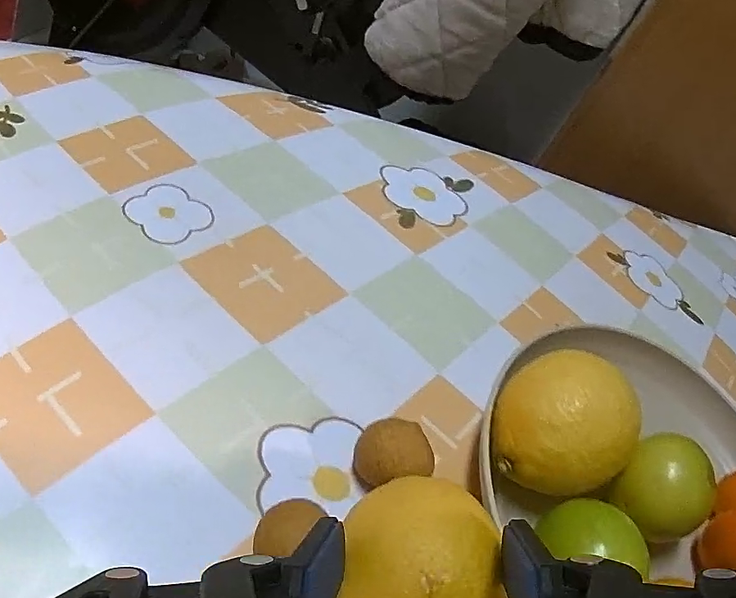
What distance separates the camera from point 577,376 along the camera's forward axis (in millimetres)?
218

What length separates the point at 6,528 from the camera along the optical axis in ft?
0.523

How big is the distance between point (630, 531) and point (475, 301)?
0.155 meters

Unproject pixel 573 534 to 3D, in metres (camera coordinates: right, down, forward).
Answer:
(0.068, 0.077, 0.184)

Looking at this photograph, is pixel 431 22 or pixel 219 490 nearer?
pixel 219 490

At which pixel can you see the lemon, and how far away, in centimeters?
(420, 577), 13.8 centimeters

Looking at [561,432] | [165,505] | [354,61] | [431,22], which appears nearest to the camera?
[165,505]

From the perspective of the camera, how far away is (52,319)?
8.54 inches

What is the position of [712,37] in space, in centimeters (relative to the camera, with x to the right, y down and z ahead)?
(32.9, -27.4, 49.9)

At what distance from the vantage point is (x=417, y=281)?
1.009 feet

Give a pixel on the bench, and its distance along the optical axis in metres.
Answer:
(109,294), 0.235 metres

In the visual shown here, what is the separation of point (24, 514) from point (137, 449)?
47 mm

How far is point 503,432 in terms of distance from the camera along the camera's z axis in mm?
217

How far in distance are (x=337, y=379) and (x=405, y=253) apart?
9.7 cm

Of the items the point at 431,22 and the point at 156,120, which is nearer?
the point at 156,120

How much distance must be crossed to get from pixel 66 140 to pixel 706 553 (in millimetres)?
373

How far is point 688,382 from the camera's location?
0.985 feet

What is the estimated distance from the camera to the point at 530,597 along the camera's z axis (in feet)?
0.340

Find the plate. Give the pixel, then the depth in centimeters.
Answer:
[691, 408], 29.9 centimeters

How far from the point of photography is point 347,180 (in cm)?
34.7
